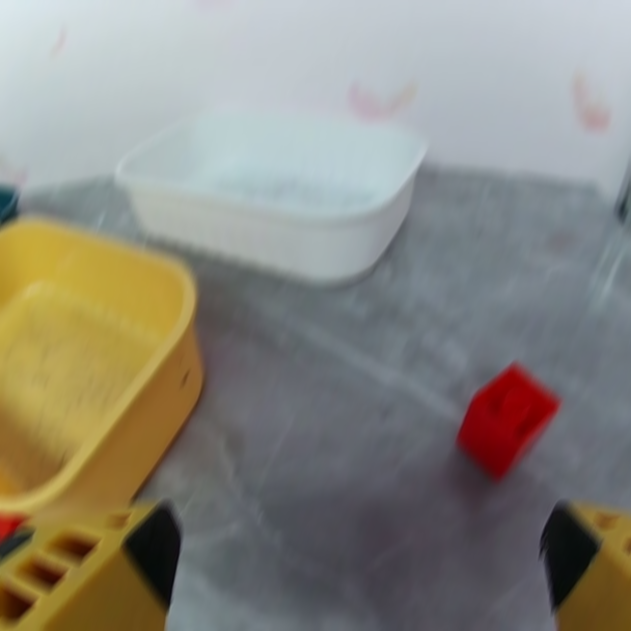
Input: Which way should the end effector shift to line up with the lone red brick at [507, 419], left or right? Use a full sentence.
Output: To grasp the lone red brick at [507, 419], the jaws have to slide right.
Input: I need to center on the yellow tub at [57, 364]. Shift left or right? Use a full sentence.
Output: To center on the yellow tub at [57, 364], the arm must translate left.
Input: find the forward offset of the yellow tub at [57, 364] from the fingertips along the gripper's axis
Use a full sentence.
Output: The axial distance from the jaws to the yellow tub at [57, 364] is 14.0cm.
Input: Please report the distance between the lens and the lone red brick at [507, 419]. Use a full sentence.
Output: The distance between the lens and the lone red brick at [507, 419] is 18.4cm.
